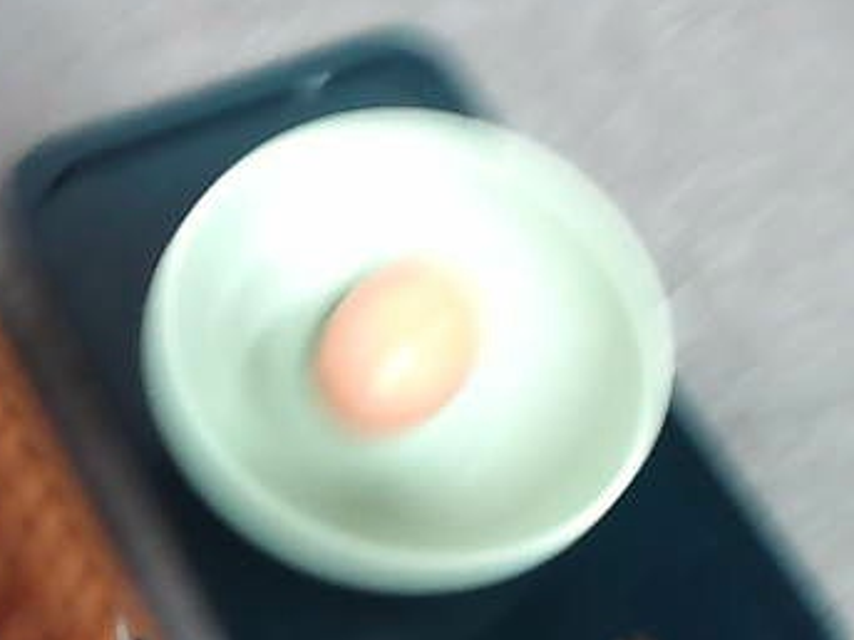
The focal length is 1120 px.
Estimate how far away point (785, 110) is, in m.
0.428
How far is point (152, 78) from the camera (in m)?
0.390
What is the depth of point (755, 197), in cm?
41.0
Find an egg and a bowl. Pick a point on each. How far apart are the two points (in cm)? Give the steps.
Egg: at (400, 338), depth ≈ 34.9 cm
Bowl: at (467, 499), depth ≈ 32.6 cm
Offset in the image plane ≈ 5.2 cm
Depth offset = 34.9 - 32.6 = 2.3 cm
Distance = √(offset in the image plane² + depth offset²) = √(5.2² + 2.3²) = 5.7 cm
